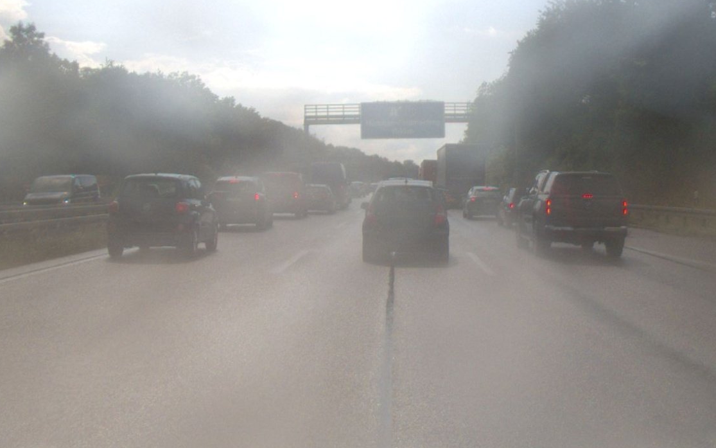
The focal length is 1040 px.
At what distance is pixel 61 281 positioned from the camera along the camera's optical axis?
16291mm

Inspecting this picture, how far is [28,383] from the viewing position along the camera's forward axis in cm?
816

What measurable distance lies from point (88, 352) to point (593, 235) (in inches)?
535

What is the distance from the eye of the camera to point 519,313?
12302mm

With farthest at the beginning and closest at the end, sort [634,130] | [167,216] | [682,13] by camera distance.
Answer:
[634,130]
[682,13]
[167,216]

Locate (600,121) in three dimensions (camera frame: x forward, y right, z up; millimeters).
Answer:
(69874, 16561, 6692)

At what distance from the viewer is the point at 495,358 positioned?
9.16 meters

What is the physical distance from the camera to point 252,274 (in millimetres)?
17737

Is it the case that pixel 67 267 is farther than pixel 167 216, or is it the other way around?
pixel 167 216

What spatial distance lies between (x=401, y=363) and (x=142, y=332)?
10.3ft

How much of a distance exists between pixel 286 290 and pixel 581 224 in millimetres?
8519

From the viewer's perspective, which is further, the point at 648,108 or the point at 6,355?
the point at 648,108

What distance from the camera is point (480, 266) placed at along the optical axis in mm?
19606

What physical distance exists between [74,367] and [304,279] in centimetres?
791

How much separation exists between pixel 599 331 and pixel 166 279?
816cm

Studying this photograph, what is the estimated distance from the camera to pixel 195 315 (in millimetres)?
12477

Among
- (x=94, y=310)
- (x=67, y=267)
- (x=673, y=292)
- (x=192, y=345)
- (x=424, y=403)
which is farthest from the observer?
(x=67, y=267)

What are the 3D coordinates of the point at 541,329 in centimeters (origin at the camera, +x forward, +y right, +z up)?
(1103, 197, -107)

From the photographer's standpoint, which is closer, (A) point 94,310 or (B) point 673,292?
(A) point 94,310

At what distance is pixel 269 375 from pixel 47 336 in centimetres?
319

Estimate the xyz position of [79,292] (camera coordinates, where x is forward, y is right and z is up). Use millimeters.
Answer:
(14969, -3904, -913)

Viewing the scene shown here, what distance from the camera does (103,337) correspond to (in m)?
10.7

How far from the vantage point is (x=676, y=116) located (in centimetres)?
5273
